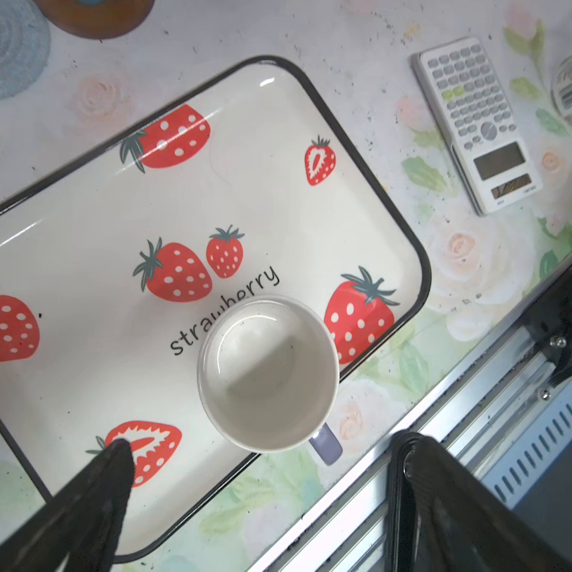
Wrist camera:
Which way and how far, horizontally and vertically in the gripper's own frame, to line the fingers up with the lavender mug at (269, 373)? The gripper should go 0.3 centimeters left and 10.3 centimeters down.
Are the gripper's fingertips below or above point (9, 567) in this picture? The gripper's fingertips appear above point (9, 567) in the picture.
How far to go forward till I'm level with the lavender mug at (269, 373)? I'd say 14.7 centimeters.
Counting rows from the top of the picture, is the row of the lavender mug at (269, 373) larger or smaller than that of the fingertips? The row number is smaller for the lavender mug at (269, 373).
